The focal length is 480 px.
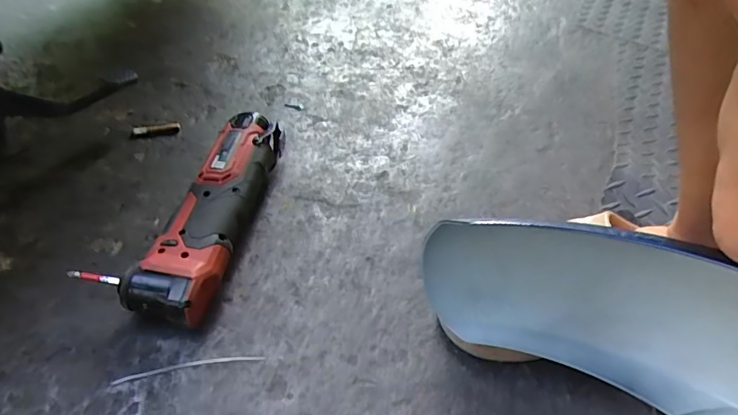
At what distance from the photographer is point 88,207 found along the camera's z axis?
1.513 feet

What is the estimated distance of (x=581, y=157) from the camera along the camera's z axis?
0.578 metres

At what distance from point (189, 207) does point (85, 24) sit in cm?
43.2

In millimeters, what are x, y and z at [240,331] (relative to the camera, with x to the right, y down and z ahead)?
(-105, 100, 393)

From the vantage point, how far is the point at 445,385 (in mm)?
379

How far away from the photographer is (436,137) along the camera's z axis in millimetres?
573

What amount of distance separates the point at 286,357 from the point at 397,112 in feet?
1.092

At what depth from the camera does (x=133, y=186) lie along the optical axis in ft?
1.594

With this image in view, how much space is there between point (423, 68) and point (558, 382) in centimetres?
44.6

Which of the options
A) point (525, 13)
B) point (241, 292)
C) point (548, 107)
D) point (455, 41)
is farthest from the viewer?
point (525, 13)

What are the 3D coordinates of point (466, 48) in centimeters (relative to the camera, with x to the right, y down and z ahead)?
(14.5, -23.8, 72.3)

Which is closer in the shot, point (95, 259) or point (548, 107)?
point (95, 259)

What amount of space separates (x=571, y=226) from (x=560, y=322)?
0.095 m

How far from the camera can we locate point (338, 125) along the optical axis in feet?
1.869

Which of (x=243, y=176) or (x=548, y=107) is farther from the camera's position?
(x=548, y=107)

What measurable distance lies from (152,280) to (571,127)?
1.662 feet

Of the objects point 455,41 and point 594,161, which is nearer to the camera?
point 594,161

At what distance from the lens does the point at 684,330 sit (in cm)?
30.9

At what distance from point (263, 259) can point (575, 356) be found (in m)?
0.269

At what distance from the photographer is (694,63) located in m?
0.226

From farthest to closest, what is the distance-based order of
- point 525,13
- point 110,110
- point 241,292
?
point 525,13
point 110,110
point 241,292

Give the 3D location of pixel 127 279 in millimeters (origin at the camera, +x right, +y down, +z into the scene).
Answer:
(-189, 57, 378)

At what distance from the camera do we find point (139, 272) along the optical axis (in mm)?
379
